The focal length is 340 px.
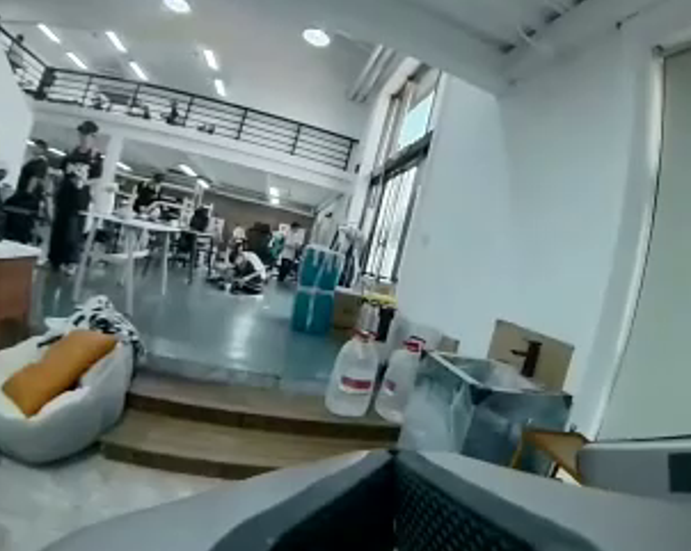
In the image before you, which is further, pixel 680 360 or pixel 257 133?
pixel 257 133

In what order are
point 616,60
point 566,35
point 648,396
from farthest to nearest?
point 566,35 → point 616,60 → point 648,396

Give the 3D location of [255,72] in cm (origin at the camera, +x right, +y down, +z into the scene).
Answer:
(-190.3, -413.4, 643.1)

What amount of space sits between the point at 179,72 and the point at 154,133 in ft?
4.433

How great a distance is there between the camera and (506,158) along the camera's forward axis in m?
2.092

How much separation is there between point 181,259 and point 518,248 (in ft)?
17.627

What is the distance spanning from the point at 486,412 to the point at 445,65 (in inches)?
88.57

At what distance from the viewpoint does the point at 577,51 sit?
151.9 cm

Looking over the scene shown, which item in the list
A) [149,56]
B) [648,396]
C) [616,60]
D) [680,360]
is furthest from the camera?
[149,56]

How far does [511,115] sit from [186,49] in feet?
22.123

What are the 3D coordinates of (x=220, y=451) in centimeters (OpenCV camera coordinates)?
(-61.7, 84.8, 154.0)

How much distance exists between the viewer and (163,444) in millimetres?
1460

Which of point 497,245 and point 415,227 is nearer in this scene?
point 497,245

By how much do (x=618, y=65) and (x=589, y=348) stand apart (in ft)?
4.581

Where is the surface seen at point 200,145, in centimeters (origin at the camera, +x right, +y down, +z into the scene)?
(-285.9, -253.0, 635.1)

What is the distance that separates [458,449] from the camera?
1.128 meters

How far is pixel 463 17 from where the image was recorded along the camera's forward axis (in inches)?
74.83

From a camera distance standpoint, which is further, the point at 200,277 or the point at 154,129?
the point at 154,129

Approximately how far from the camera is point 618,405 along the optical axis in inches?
47.18

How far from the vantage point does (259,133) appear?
660.5 cm

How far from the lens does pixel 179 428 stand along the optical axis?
5.355ft

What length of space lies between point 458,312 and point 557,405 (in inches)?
46.41

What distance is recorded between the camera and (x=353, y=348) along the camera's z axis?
203.3 centimetres
